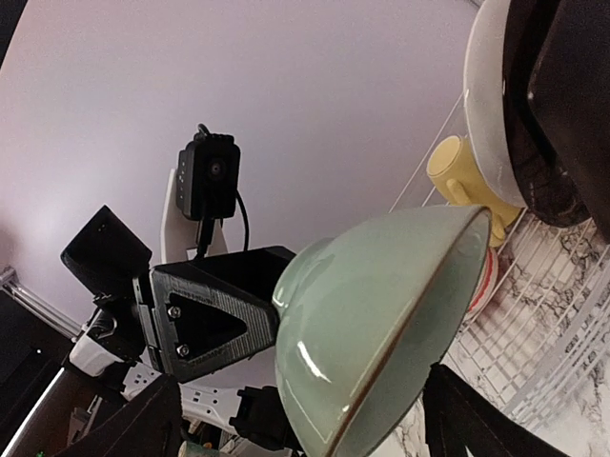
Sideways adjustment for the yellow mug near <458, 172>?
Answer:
Right by 16.3 centimetres.
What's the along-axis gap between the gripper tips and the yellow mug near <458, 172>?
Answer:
23.2 centimetres.
